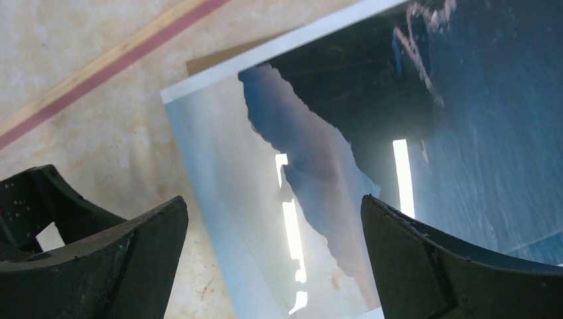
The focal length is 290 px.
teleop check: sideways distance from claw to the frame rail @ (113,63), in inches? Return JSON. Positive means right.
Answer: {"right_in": -6.9}
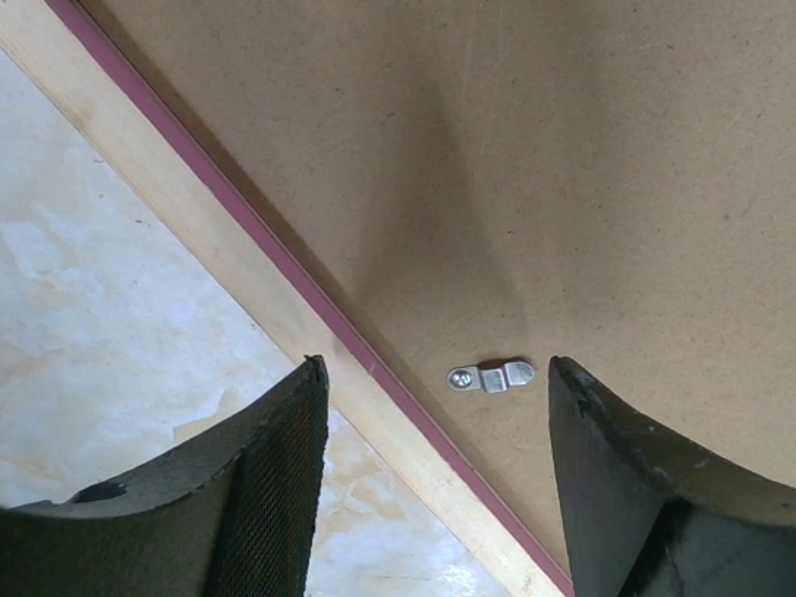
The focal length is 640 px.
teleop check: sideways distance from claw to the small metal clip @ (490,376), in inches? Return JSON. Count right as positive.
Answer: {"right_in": 0.5}
